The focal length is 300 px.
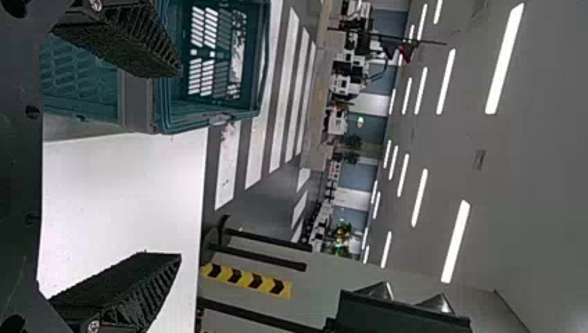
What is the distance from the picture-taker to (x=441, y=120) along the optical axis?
226.64 inches

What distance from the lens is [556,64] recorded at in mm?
2642

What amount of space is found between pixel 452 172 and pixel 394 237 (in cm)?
374.8

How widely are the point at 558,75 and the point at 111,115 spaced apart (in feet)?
11.30

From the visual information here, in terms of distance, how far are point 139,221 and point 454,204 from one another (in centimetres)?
466.8

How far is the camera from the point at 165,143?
1.819 feet

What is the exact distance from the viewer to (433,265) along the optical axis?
15.583 ft

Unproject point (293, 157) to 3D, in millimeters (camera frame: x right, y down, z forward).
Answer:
(-17, -150, 5903)

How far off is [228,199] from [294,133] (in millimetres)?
2863

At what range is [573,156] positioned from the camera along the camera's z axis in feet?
7.35

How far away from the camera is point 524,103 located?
9.901 feet

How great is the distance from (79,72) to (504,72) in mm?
4353

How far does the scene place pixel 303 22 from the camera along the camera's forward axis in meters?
4.64

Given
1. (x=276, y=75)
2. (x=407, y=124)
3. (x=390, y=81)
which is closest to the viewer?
(x=276, y=75)

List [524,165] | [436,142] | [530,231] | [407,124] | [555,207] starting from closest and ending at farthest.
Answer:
[555,207], [530,231], [524,165], [436,142], [407,124]

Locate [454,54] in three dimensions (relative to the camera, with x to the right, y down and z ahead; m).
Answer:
(3.054, -2.110, 5.701)

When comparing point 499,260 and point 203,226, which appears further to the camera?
point 499,260

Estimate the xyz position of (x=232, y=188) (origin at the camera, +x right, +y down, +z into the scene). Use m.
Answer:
(-0.615, 0.227, 2.994)

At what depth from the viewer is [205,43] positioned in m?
0.54

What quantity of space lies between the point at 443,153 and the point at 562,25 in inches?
112.69

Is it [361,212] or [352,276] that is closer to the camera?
[352,276]

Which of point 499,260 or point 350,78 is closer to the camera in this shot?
point 499,260

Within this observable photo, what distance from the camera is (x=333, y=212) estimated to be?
42.465 ft
